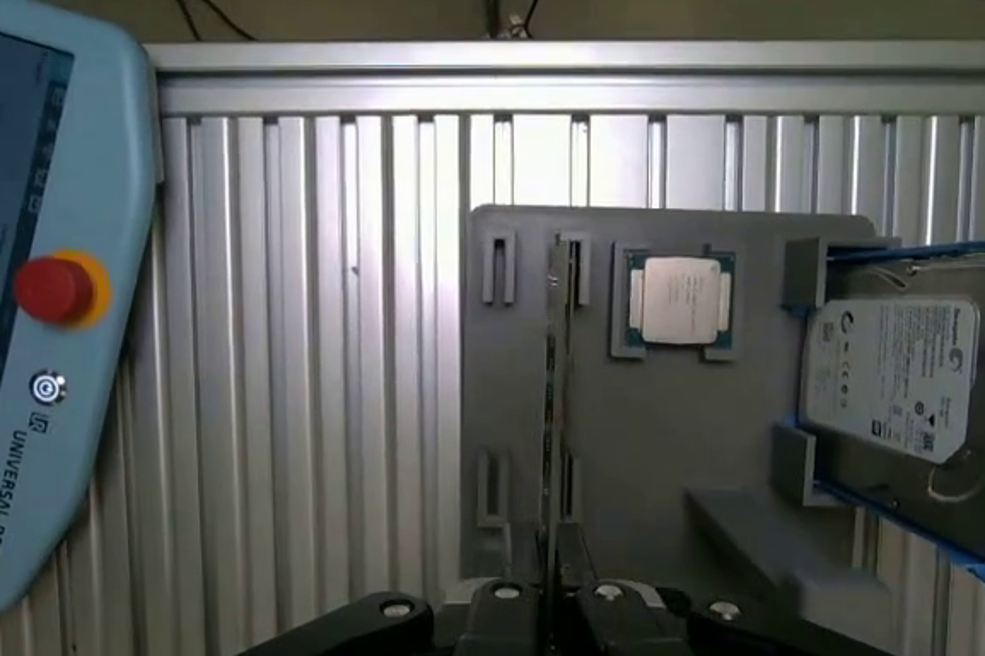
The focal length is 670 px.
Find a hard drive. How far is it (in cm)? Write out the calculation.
Pixel: (910, 381)
Endpoints: (918, 255), (918, 528)
Span in pixels = 528 − 255 = 273 px
Real span ≈ 10.3 cm
Depth = focal length × real span / span in pixels = 670 × 10.3 / 273 = 25.3 cm
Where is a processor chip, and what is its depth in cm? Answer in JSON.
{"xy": [681, 301], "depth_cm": 32.8}
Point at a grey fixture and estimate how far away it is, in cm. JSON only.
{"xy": [630, 448], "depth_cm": 34.8}
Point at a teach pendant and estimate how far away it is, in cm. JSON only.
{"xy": [29, 277], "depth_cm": 29.1}
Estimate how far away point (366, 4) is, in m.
1.11
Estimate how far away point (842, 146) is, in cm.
34.3
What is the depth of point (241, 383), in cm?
35.3
